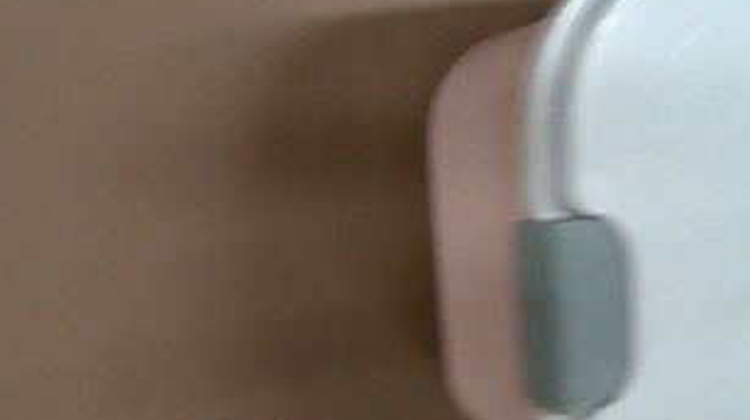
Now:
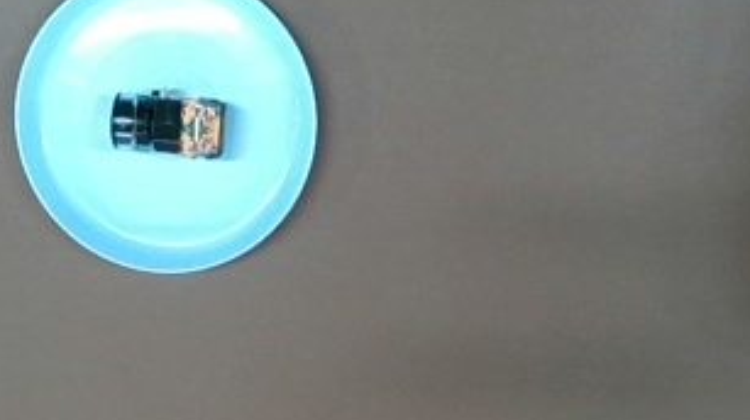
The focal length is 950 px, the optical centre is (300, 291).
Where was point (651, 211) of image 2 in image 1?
[112, 409]
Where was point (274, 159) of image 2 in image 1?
out of view
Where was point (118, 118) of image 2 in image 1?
out of view
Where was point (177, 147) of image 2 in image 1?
out of view
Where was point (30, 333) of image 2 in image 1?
out of view
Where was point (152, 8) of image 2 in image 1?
out of view
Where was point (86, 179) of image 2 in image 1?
out of view
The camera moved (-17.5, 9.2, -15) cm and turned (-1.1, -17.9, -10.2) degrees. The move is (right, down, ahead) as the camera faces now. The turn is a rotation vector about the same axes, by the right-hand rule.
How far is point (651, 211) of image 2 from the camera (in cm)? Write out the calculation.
Match in image 1: (112, 409)
Lens distortion: small
Without the rotation = (112, 409) rotated by (1.1, 17.9, 10.2) degrees = (394, 381)
Parallax in x = 394 - 651 = -257 px
Pixels from centre = 394 - 300 = 94 px
Depth = (focal length * move right - pixels from centre * move ahead) / parallax = (950 * (-17.5) - 94 * (-15)) / (-257) = (-16625 - (-1410)) / (-257) = -15215 / (-257) = 59.2 cm
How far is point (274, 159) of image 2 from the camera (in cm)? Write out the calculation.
Match in image 1: out of view, so can't triangulate
Depth: about 58.6 cm
